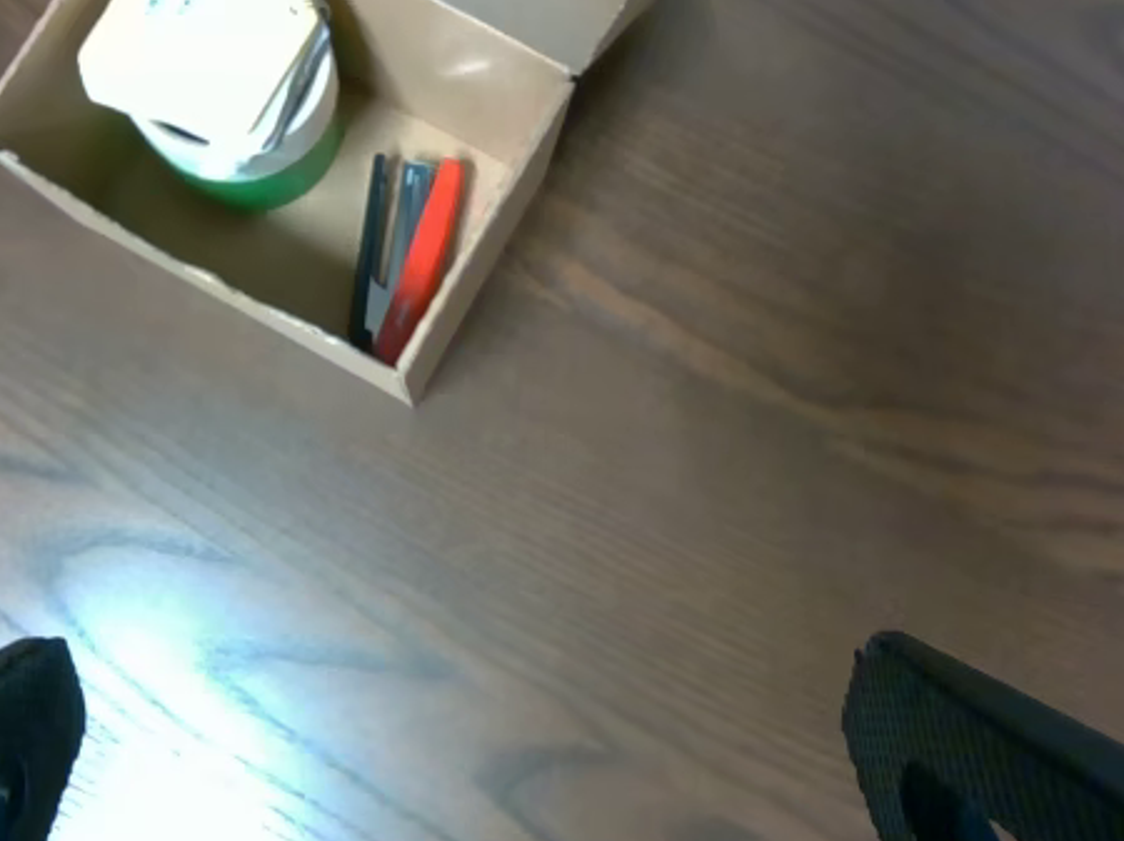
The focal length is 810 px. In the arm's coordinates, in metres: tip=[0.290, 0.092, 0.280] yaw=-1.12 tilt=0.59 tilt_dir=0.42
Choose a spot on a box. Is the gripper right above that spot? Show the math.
Box: at (468, 31)
Spot straight below the gripper: (446, 571)
Error right in the image ≈ 0.006 m
Error up in the image ≈ 0.215 m
Image right, in the arm's axes = (cos(yaw), sin(yaw)) = (cos(-1.12), sin(-1.12)) = (0.436, -0.900)
Image up, in the arm's axes = (-sin(yaw), cos(yaw)) = (0.900, 0.436)
Move = error right × image right + error up × image up = 0.006 × (0.436, -0.900) + 0.215 × (0.900, 0.436) = (0.196, 0.088) m
Goal = tip + move = (0.290, 0.092) + (0.196, 0.088) = (0.486, 0.180) m
Distance to move = √(0.196² + 0.088²) = 0.215 m
Lined up (within 0.02 m)? 0.215 ≥ 0.02, so no
